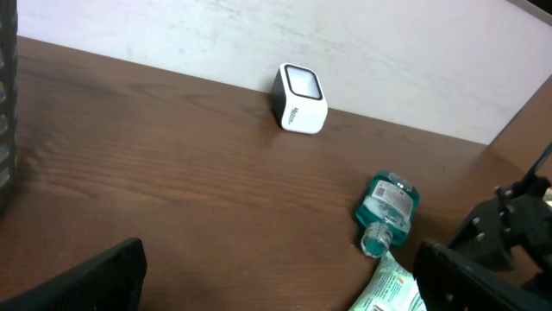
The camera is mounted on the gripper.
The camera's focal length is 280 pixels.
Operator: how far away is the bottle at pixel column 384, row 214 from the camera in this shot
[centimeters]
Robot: 36
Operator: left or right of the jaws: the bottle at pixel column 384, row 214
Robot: right
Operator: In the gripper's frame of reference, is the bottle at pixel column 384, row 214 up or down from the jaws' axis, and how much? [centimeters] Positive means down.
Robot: 15
